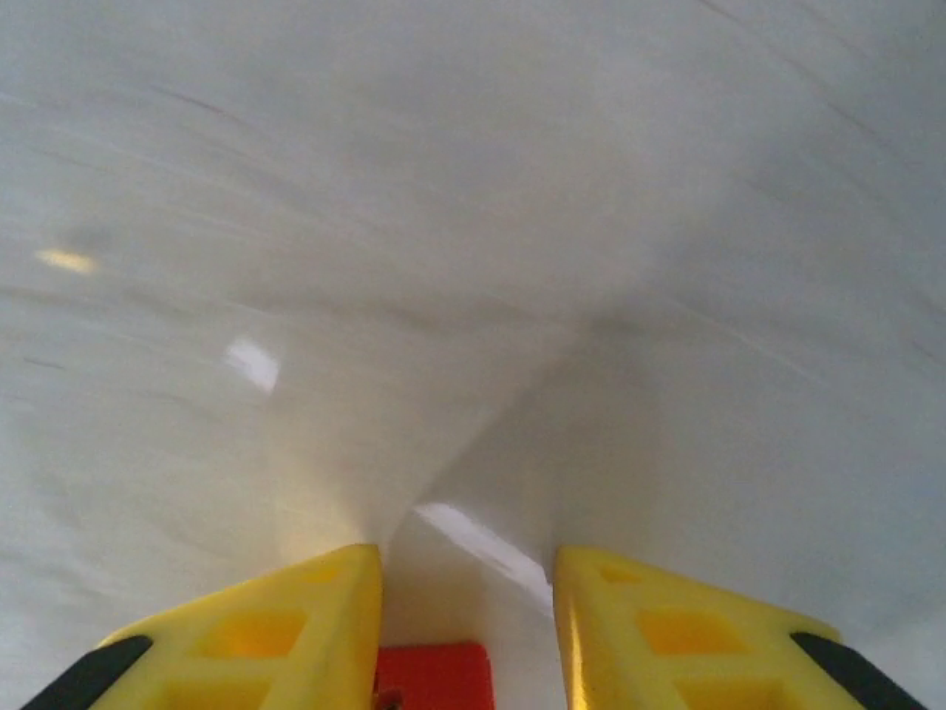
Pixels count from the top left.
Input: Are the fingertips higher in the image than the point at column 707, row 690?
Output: Yes
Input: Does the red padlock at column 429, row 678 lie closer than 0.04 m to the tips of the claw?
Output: Yes
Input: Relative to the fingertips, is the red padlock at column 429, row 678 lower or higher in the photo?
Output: Lower
